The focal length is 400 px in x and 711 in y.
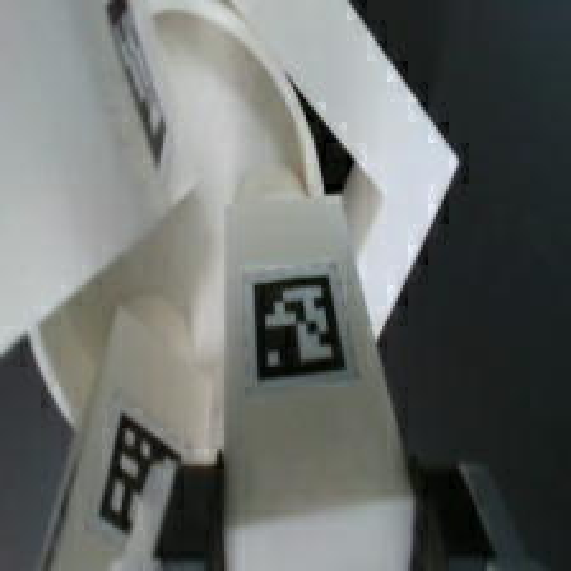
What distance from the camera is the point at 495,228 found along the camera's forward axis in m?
0.19

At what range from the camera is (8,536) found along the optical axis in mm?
187

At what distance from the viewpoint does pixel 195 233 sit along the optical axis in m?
0.16

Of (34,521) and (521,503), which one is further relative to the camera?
(521,503)

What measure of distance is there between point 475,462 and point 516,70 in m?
0.12

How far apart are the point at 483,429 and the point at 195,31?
0.610 feet

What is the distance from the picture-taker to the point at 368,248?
0.15 m

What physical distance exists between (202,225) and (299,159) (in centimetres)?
4.1

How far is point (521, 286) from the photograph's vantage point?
200 mm

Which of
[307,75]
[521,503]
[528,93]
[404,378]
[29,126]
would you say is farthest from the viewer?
[521,503]

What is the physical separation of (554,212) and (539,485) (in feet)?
0.33

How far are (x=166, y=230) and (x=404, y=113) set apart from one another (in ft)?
0.29

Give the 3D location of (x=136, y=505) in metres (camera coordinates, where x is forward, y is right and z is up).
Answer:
(0.113, -0.043, -0.036)

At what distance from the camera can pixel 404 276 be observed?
0.15 m

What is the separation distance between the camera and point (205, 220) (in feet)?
0.51

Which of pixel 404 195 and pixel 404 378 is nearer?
pixel 404 195

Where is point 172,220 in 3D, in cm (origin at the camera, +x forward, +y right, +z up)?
(15.4, -4.5, 1.3)

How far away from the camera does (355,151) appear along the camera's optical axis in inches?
5.34

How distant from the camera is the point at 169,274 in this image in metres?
0.16

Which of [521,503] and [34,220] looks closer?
[34,220]

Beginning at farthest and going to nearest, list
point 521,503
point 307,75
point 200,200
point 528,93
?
1. point 521,503
2. point 528,93
3. point 200,200
4. point 307,75

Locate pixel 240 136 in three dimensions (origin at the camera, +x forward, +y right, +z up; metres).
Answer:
(0.150, -0.018, 0.030)

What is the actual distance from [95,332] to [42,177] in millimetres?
102
